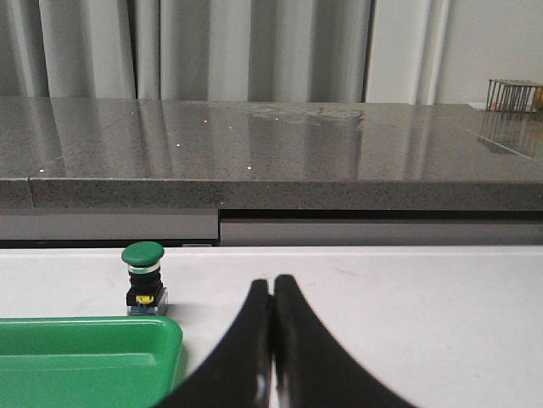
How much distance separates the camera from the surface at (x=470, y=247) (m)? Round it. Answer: 0.58 meters, roughly.
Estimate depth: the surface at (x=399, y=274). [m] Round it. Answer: Maybe 0.51 meters.
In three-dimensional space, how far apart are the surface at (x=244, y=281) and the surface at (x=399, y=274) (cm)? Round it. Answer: Best guess: 19 centimeters.
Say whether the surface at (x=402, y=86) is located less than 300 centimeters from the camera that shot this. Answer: Yes.
